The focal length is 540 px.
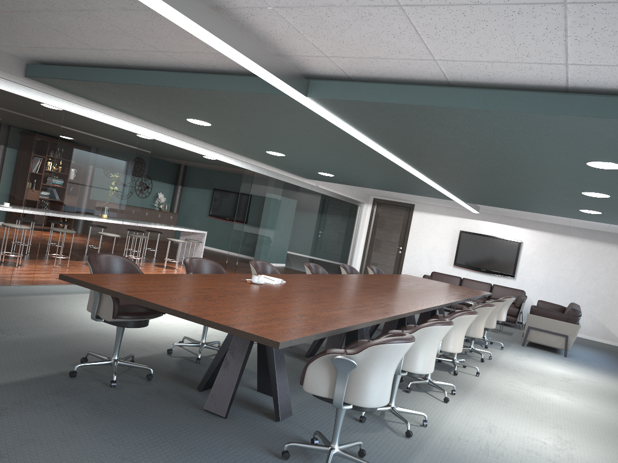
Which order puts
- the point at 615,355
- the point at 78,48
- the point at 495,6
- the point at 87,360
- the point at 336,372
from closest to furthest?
1. the point at 495,6
2. the point at 336,372
3. the point at 87,360
4. the point at 78,48
5. the point at 615,355

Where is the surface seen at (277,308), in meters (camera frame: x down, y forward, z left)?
(0.44, 3.06, 0.18)

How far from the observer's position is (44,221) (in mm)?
5362

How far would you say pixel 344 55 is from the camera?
9.96 feet

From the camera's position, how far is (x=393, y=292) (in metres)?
5.31

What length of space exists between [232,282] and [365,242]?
940cm

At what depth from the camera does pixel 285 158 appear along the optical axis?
7211 millimetres

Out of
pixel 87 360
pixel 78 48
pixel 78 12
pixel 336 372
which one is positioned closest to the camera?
pixel 336 372

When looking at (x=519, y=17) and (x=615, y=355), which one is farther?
(x=615, y=355)

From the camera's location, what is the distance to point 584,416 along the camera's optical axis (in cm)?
473

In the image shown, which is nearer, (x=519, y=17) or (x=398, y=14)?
(x=519, y=17)

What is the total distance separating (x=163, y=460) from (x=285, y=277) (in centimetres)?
247

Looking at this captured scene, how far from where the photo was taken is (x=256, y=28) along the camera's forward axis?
2.87 m

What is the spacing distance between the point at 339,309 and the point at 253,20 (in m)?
1.82

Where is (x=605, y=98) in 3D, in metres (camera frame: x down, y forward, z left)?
(-0.68, 2.74, -1.51)

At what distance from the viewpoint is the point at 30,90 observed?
497 centimetres

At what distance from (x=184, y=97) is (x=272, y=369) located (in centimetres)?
232

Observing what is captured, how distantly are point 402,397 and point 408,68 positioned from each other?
8.41 ft

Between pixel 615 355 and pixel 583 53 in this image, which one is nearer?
pixel 583 53

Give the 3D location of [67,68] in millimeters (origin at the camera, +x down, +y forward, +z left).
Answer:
(-1386, 4543, 2047)

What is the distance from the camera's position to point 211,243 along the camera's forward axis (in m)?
15.0

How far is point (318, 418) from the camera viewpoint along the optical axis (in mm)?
3436

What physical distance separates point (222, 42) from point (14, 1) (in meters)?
1.49
